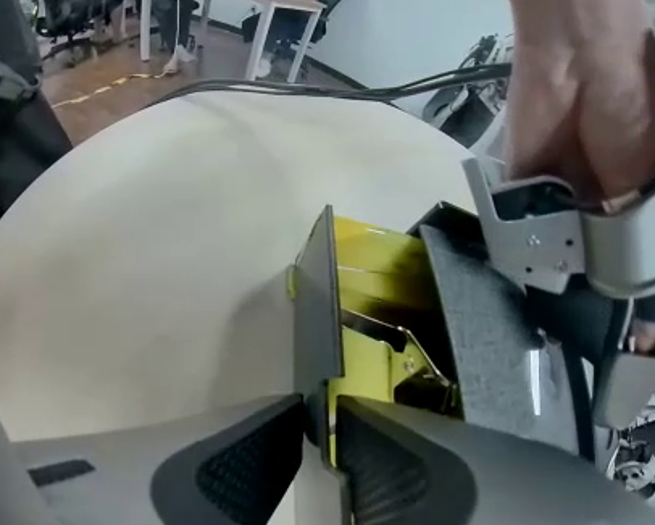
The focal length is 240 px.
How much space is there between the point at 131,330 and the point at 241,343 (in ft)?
0.199

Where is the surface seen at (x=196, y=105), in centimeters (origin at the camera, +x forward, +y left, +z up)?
(20.2, 13.0, 15.7)

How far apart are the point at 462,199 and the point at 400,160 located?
10.3 centimetres

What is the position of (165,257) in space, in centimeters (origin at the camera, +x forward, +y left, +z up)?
(13.1, 9.8, 0.3)

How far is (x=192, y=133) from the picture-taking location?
18.4cm

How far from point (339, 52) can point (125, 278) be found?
307.8 centimetres

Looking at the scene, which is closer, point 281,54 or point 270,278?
point 270,278

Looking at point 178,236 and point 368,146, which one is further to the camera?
point 368,146

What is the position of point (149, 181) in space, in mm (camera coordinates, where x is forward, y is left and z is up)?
(148, 129, 59)

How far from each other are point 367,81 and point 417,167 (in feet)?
9.106

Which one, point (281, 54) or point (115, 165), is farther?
point (281, 54)

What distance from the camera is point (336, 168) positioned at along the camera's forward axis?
228mm

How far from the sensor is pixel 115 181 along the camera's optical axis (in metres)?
0.138

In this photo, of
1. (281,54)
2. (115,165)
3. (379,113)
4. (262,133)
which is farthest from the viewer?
(281,54)

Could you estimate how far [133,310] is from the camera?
110mm

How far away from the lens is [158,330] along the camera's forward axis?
11.2 centimetres

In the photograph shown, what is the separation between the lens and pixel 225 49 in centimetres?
189.3

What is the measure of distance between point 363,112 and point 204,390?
0.369 metres

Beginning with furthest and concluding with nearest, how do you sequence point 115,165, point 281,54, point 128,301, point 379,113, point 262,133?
1. point 281,54
2. point 379,113
3. point 262,133
4. point 115,165
5. point 128,301

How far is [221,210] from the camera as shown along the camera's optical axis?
0.161 meters

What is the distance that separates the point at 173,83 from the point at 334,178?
6.766 feet

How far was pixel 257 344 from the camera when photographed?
0.128 meters

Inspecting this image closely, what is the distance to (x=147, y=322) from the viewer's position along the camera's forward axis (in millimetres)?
111
